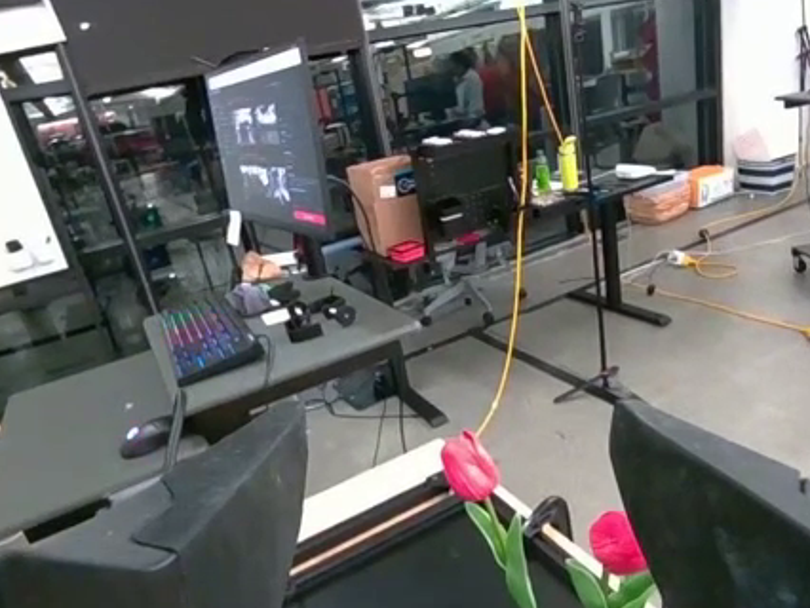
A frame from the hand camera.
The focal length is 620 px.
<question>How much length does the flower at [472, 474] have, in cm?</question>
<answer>roughly 5.0 cm</answer>
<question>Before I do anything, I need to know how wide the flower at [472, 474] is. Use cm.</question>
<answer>roughly 3.4 cm</answer>
